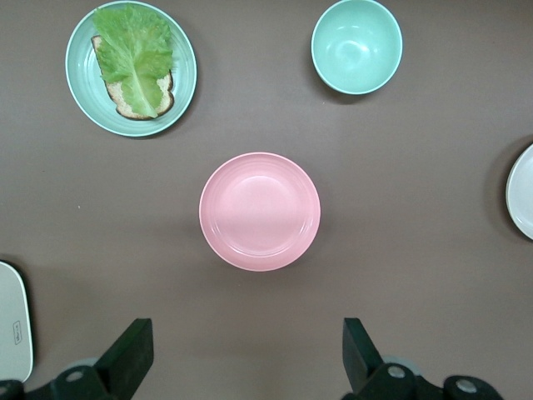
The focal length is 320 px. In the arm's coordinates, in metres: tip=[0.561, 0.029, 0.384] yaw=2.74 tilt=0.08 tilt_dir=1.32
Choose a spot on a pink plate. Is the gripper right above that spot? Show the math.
Pink plate: pixel (260, 203)
Going straight down, the gripper lands at: (260, 201)
Gap right in the picture ≈ 0.001 m
Gap up in the picture ≈ -0.004 m
Picture right, in the arm's axes = (cos(yaw), sin(yaw)) = (cos(2.74), sin(2.74)) = (-0.920, 0.391)
Picture up, in the arm's axes = (-sin(yaw), cos(yaw)) = (-0.391, -0.920)
Move = gap right · picture right + gap up · picture up = 0.001 · (-0.920, 0.391) + (-0.004) · (-0.391, -0.920) = (0.001, 0.004) m
Target = tip + move = (0.561, 0.029) + (0.001, 0.004) = (0.562, 0.033) m
Distance to move = √(0.001² + 0.004²) = 0.004 m
Lined up (within 0.02 m)? 0.004 < 0.02, so yes
